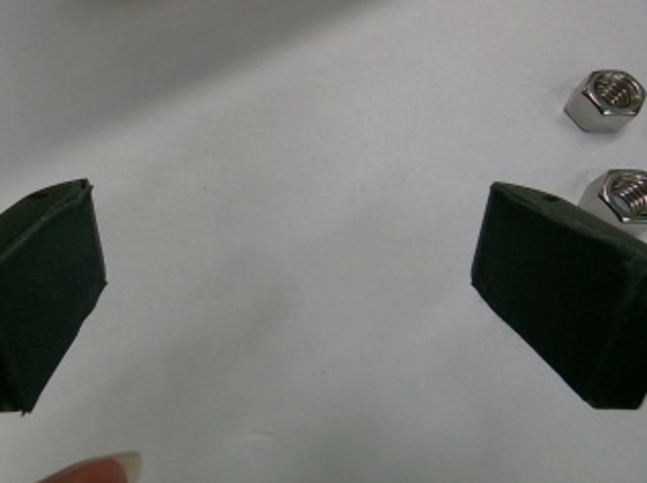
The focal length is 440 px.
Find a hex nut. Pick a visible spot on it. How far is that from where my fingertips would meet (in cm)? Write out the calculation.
Where the fingertips would meet: at (282, 225), depth: about 10.8 cm
Hex nut: at (607, 100), depth: about 16.6 cm
Ahead = object depth - fingertip depth = 16.6 - 10.8 = 5.8 cm
Right of the fingertips: about 12.5 cm
Down from the fingertips: about -5.0 cm
Distance = sqrt(ahead^2 + right^2 + down^2) = sqrt(5.8^2 + 12.5^2 + (-5.0)^2) = 14.7 cm
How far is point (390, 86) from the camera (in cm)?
18.5
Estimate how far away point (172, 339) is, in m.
0.149
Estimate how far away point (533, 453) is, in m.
0.133
